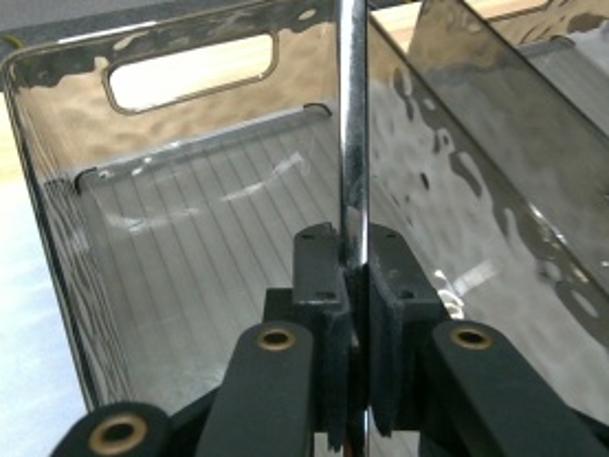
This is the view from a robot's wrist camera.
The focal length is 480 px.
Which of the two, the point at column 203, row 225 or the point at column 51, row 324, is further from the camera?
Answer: point at column 203, row 225
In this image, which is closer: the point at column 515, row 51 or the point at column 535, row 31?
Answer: point at column 515, row 51
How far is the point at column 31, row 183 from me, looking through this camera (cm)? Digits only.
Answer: 15.3
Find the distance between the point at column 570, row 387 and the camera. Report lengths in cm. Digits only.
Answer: 17.7
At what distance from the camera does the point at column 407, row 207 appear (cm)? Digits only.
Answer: 24.0
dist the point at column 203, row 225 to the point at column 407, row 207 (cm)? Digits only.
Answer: 10.2
